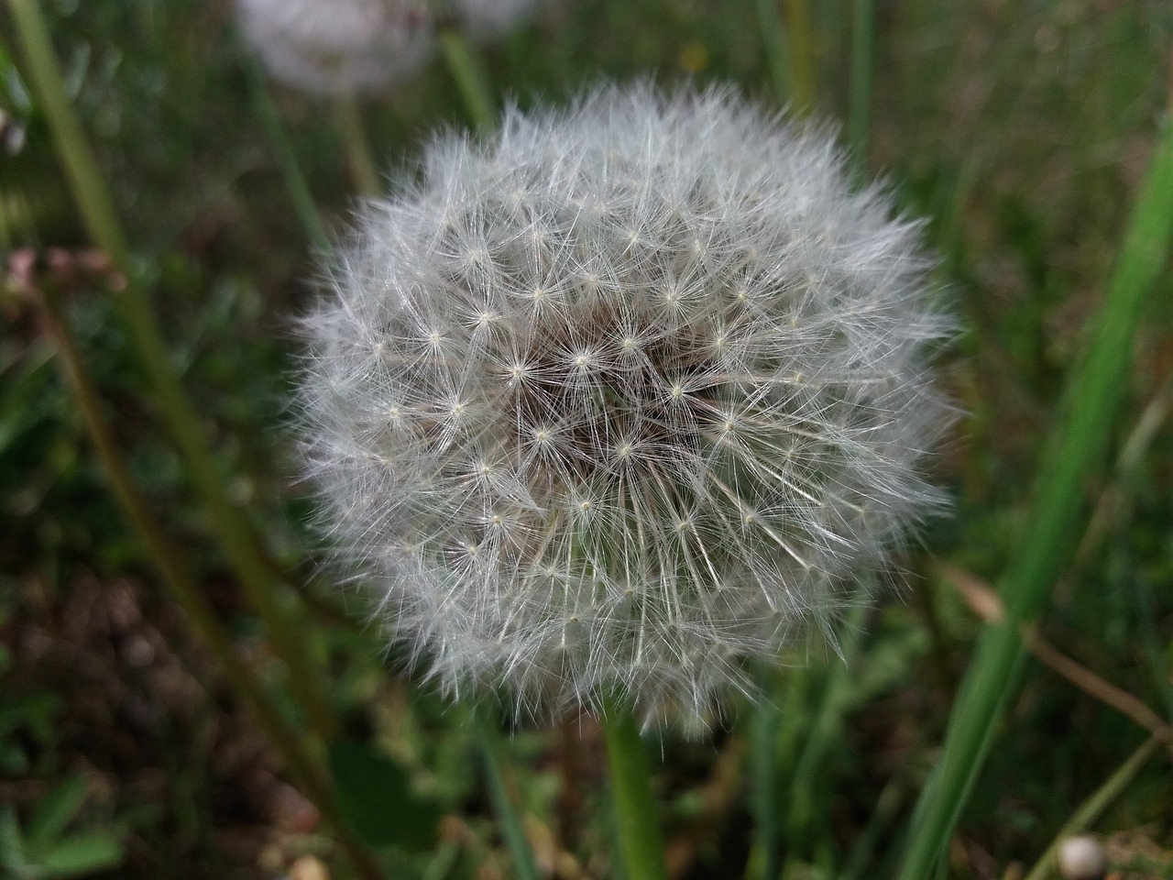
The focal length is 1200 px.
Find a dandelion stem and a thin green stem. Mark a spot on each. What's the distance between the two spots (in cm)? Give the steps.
Dandelion stem: at (468, 78), depth: about 13.9 cm
Thin green stem: at (284, 155), depth: about 13.0 cm
Offset across the image: about 2.2 cm
Depth offset = 13.9 - 13.0 = 0.9 cm
Distance = sqrt(offset across the image^2 + depth offset^2) = sqrt(2.2^2 + 0.9^2) = 2.4 cm
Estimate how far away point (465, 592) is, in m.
0.10
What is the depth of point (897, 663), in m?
0.14
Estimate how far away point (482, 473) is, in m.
0.10
